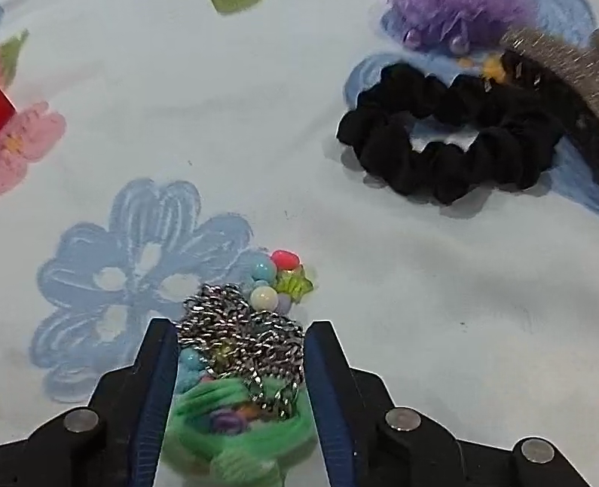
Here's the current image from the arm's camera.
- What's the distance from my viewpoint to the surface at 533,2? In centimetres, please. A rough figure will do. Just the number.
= 20
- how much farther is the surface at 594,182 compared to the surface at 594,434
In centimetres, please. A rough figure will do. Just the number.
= 4
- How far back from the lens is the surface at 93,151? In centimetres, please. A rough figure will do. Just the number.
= 23
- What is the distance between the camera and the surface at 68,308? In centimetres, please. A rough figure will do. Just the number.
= 18
